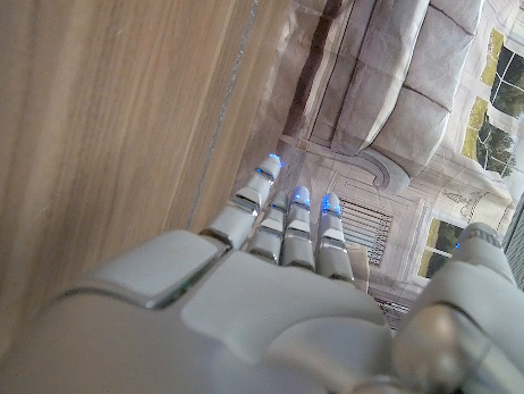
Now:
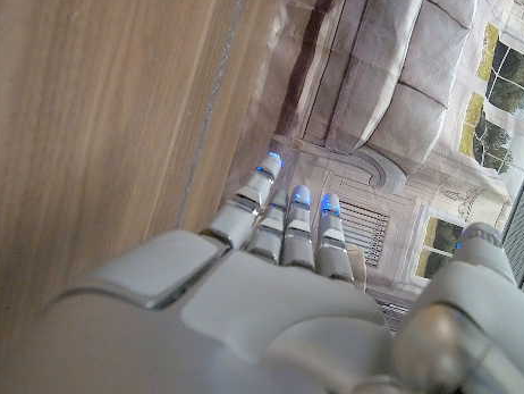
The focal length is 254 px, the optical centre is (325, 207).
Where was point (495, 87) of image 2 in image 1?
[499, 92]
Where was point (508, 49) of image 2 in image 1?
[513, 54]
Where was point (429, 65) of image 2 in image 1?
[433, 70]
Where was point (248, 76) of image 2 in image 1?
[259, 79]
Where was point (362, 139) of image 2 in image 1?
[366, 141]
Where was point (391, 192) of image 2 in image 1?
[395, 193]
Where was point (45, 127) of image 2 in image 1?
[92, 127]
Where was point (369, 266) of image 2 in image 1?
[371, 265]
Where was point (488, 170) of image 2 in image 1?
[491, 174]
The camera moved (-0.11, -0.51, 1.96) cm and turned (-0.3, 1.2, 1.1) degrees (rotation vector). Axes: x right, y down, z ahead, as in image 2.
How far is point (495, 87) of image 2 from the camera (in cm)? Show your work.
Same point in image 1: (499, 92)
Lens distortion: small, but non-square pixels can throw off triangulation
Depth ≈ 72.7 cm
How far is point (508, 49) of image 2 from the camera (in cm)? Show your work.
Same point in image 1: (513, 54)
Lens distortion: small, but non-square pixels can throw off triangulation
Depth ≈ 71.4 cm
